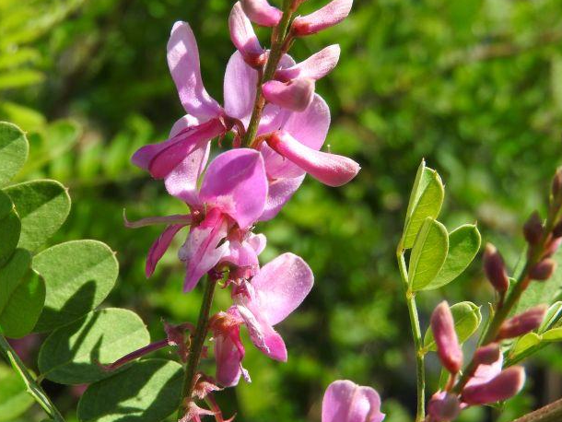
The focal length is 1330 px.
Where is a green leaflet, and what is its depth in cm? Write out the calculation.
Location: (90, 345)
Endpoints: (39, 370), (142, 321)
Span in the image = √((142 - 39)² + (370 - 321)²) = 114 px
Physical span ≈ 2.0 cm
Distance = focal length · physical span / span in the image = 1330 · 2.0 / 114 = 23.3 cm
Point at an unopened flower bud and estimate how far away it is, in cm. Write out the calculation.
Location: (446, 338)
Endpoints: (439, 303), (454, 373)
Span in the image = √((454 - 439)² + (373 - 303)²) = 72 px
Physical span ≈ 1.0 cm
Distance = focal length · physical span / span in the image = 1330 · 1.0 / 72 = 18.5 cm
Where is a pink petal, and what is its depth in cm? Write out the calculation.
Location: (189, 73)
Endpoints: (174, 24), (203, 118)
Span in the image = √((203 - 174)² + (118 - 24)²) = 98 px
Physical span ≈ 1.6 cm
Distance = focal length · physical span / span in the image = 1330 · 1.6 / 98 = 21.7 cm
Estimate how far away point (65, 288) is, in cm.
22.9
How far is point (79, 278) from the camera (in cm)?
22.9
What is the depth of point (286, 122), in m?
0.210
